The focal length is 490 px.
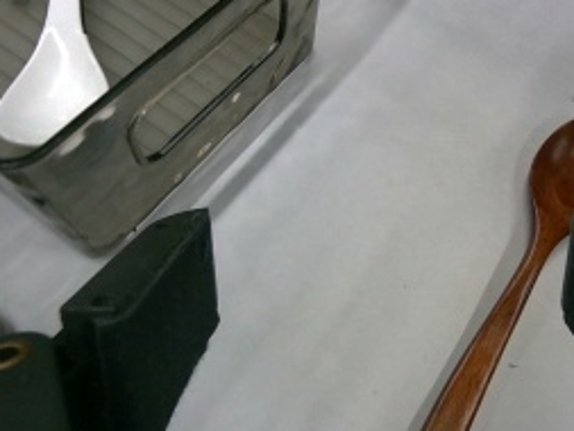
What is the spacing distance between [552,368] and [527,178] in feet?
0.297

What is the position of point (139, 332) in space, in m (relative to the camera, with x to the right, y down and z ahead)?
(-0.020, 0.016, 0.073)

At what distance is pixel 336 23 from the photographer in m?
0.265

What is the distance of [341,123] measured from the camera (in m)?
0.238

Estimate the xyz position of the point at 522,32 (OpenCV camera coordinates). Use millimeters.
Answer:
(137, -107, 269)

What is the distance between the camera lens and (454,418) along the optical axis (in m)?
0.179

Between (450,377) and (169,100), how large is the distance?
173 mm

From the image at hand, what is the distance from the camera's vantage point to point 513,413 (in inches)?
7.31

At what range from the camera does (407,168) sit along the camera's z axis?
9.03 inches

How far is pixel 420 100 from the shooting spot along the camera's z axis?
0.246m

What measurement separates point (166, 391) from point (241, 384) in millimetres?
112

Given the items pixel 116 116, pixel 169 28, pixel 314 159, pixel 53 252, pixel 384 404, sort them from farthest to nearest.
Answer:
pixel 169 28, pixel 314 159, pixel 53 252, pixel 384 404, pixel 116 116

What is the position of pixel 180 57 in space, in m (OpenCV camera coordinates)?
(-0.033, -0.051, 0.162)

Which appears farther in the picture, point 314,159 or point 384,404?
point 314,159

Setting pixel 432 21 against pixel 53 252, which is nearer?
pixel 53 252

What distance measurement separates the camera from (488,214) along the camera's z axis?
0.221 metres

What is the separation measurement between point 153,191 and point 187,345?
0.408 feet

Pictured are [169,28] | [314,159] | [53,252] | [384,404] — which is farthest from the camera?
[169,28]

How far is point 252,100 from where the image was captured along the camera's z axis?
9.06 inches

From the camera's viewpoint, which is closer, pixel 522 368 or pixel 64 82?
pixel 522 368

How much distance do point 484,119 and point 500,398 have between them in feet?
0.445

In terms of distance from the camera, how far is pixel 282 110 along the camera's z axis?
0.240 metres
